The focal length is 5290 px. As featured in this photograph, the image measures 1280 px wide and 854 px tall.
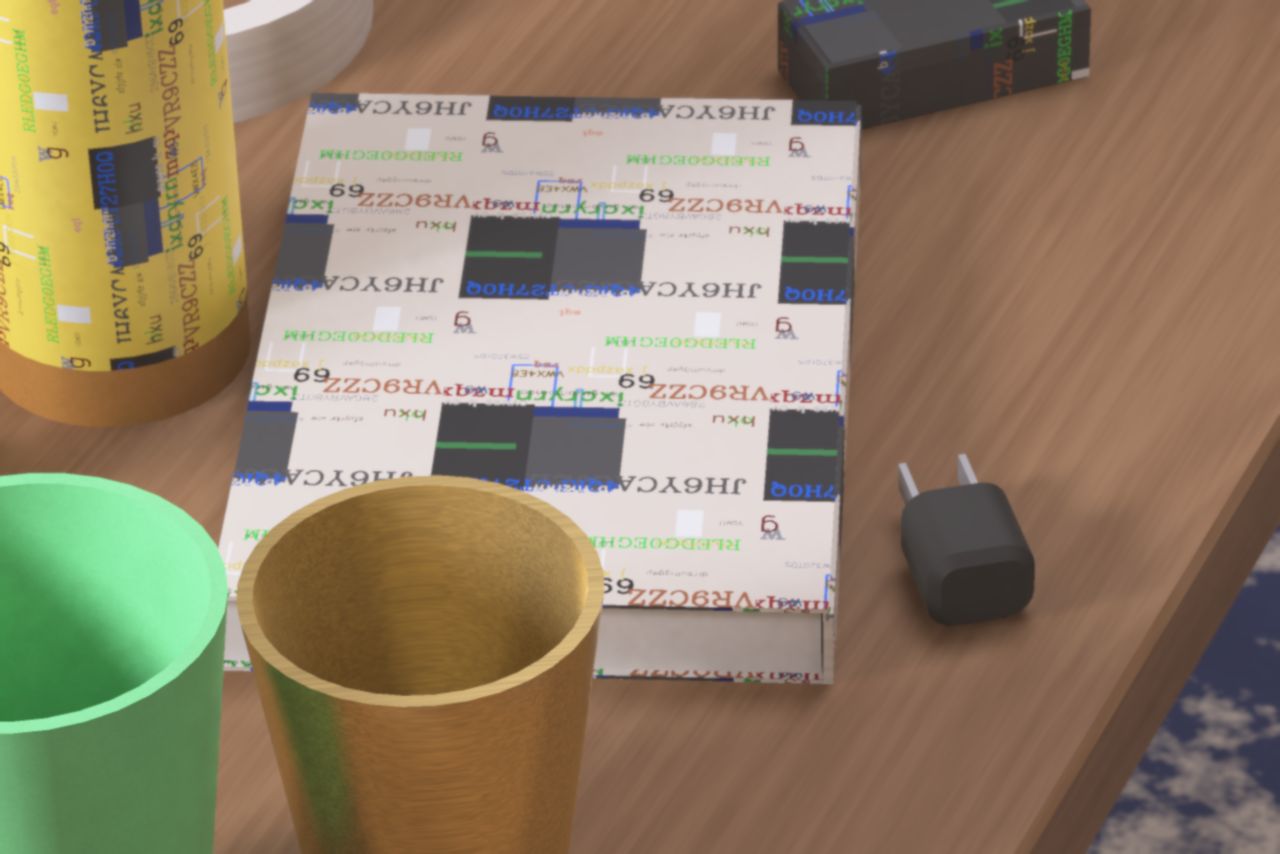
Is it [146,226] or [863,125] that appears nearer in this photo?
[146,226]

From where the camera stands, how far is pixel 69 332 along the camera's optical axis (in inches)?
43.86

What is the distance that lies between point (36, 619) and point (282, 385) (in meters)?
0.147

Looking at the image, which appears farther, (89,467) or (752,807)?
(89,467)

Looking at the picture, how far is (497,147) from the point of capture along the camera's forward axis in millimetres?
1175

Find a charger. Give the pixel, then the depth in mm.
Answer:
(965,549), 1058 mm

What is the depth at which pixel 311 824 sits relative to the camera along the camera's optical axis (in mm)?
971

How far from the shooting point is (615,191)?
1161 mm

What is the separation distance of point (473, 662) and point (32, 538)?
92 millimetres

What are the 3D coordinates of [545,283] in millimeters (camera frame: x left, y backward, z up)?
(20, -1133, 31)

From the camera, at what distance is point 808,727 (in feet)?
3.425

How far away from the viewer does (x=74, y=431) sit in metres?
1.127

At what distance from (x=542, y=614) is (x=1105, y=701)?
128mm

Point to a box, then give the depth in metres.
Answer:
[928, 51], 1.205 metres

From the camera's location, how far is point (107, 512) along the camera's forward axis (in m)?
0.957

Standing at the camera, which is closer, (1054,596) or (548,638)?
(548,638)

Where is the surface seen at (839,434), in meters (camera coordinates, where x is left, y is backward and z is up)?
(-0.041, -1.090, -0.002)

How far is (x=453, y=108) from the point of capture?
3.899 ft

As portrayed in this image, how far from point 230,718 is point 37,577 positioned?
0.306 feet
